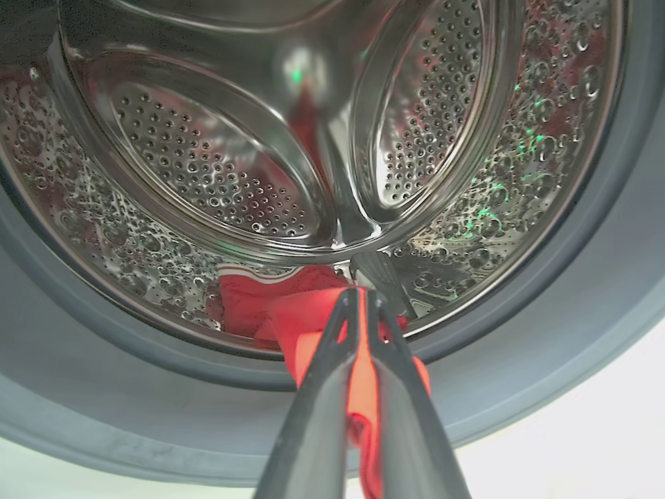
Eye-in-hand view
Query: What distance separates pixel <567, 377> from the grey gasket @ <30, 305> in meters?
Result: 0.235
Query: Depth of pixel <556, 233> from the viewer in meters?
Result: 0.163
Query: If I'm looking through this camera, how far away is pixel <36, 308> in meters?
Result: 0.148
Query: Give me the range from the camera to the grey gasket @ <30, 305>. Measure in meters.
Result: 0.147
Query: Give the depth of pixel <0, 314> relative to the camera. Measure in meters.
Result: 0.132
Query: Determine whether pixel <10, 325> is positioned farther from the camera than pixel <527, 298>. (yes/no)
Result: no
